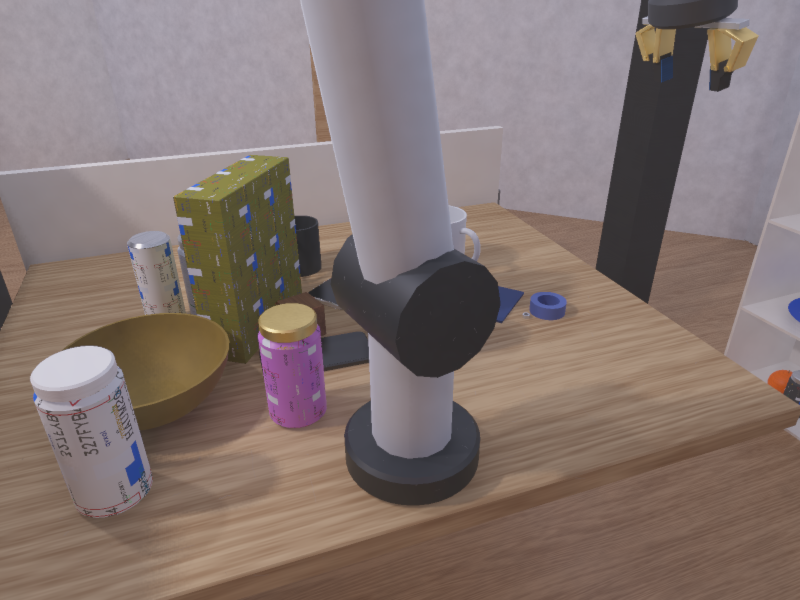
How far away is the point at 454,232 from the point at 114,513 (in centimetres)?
60.3

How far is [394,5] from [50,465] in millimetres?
549

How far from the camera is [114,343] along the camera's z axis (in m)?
0.712

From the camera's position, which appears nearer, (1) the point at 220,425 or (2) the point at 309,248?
(1) the point at 220,425

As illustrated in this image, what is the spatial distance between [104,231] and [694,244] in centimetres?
245.5

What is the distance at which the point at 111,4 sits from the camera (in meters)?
3.476

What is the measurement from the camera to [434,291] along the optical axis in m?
0.446

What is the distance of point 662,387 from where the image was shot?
0.700 metres

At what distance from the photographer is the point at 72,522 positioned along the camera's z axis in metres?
0.532

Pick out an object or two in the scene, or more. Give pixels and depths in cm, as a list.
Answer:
- bowl (164, 362): 72.8 cm
- box (240, 246): 69.9 cm

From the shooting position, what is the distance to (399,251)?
0.443 metres

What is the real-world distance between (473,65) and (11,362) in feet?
8.298

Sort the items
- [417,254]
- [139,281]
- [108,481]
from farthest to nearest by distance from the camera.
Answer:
1. [139,281]
2. [108,481]
3. [417,254]

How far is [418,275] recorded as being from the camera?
1.455 feet

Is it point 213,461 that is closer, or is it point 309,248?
point 213,461

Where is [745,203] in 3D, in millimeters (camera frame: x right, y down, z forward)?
(1539, -430, 2610)

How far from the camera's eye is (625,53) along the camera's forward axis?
8.314 ft

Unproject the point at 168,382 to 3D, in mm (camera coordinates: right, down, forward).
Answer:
(-280, 100, 709)
